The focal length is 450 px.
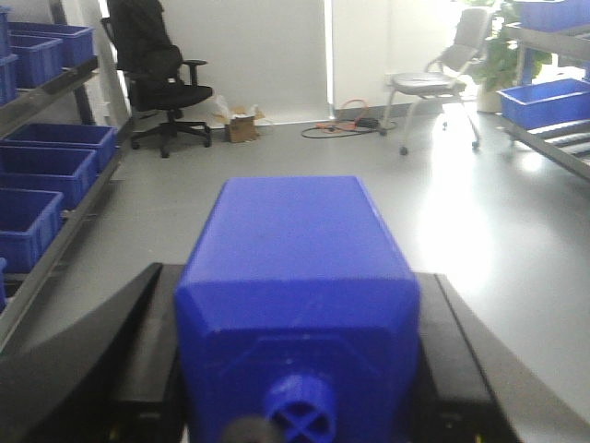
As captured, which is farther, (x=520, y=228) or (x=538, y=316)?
(x=520, y=228)

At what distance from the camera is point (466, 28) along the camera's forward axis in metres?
2.97

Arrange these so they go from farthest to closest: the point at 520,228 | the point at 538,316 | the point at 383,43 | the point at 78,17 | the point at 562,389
the point at 383,43, the point at 78,17, the point at 520,228, the point at 538,316, the point at 562,389

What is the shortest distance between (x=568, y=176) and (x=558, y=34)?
75.8cm

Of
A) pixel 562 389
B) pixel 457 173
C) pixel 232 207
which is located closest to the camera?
pixel 232 207

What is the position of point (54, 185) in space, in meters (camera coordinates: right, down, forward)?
(-1.016, -0.064, 2.050)

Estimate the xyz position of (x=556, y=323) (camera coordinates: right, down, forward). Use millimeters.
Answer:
(918, 414, 1544)

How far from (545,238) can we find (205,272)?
2241 millimetres

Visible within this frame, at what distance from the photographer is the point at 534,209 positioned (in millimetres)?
2241

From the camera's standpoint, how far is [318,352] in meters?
0.07

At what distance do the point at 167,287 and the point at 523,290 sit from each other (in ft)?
6.15

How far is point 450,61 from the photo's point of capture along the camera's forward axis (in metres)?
3.08

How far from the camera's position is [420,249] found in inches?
78.58

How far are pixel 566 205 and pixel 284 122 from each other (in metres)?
2.19

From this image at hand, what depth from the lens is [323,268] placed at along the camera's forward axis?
83 mm

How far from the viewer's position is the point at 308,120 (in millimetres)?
3793

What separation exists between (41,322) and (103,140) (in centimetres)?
109.2

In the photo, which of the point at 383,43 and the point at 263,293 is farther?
the point at 383,43

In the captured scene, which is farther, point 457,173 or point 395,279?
point 457,173

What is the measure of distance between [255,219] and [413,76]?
3250 mm

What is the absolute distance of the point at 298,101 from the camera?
3.73m

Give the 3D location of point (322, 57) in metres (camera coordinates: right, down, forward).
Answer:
(0.306, -1.122, 3.600)

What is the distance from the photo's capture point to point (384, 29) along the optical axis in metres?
3.47
